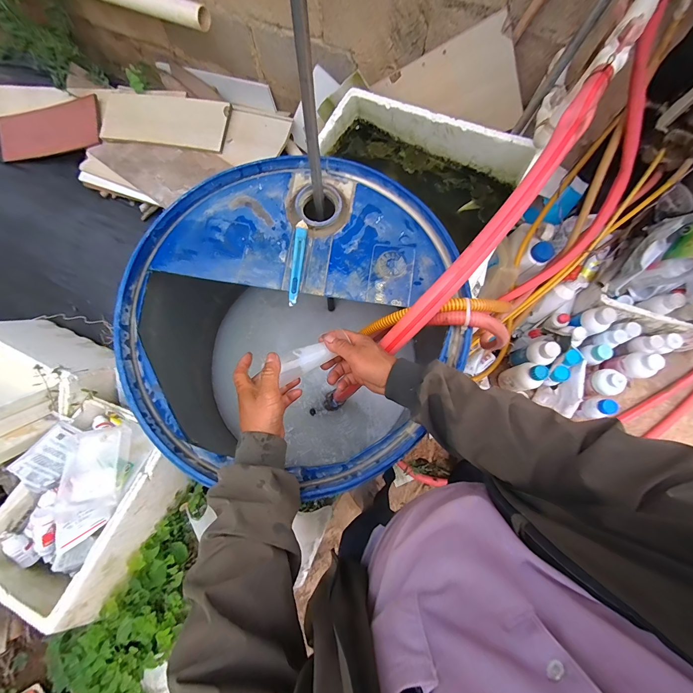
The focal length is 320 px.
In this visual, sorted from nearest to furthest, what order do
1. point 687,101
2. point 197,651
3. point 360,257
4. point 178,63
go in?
point 197,651
point 360,257
point 687,101
point 178,63

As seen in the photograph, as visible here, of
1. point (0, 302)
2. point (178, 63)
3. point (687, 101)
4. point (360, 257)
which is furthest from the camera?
point (0, 302)

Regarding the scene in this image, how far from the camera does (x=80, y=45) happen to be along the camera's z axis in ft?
4.680

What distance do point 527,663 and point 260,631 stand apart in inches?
8.69

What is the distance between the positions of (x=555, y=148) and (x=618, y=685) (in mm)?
596

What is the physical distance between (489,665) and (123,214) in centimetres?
186.4

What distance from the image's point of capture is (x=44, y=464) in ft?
3.618

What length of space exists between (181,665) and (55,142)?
203.5 centimetres

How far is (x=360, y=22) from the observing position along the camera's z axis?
3.274 feet

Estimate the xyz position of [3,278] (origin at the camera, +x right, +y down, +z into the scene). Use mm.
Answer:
(-1711, -338, 1598)

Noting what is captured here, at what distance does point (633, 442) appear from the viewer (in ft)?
0.925

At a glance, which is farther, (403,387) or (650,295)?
(650,295)

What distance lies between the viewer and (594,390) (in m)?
1.116

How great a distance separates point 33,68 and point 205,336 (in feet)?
5.399

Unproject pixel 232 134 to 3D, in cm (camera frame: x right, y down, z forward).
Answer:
(-45.5, -84.8, 128.5)

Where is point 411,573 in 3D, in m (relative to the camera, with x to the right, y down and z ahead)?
(0.061, 0.213, 0.300)

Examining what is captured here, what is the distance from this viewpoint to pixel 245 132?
127.8 centimetres

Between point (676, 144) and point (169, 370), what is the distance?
1.512 m

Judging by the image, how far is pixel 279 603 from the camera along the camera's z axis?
31.2 centimetres

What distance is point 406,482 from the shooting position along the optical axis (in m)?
1.220

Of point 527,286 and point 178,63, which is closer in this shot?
point 527,286

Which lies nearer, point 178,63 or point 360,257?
point 360,257

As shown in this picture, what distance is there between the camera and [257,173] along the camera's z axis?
599 mm
